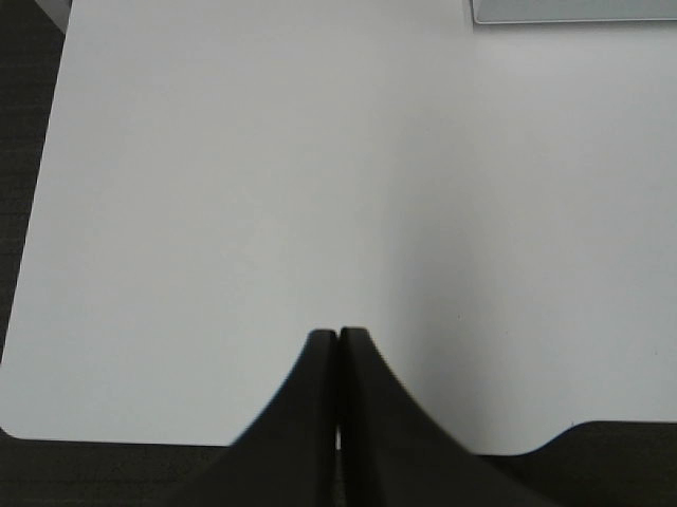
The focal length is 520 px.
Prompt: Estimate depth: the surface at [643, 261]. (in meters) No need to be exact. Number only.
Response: 0.40

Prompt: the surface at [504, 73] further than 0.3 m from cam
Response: Yep

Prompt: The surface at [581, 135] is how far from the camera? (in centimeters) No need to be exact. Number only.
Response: 43

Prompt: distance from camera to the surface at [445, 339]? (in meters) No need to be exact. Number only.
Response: 0.39

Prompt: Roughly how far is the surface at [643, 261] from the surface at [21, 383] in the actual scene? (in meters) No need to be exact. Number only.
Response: 0.48

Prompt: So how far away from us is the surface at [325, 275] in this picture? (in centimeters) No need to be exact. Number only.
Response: 41

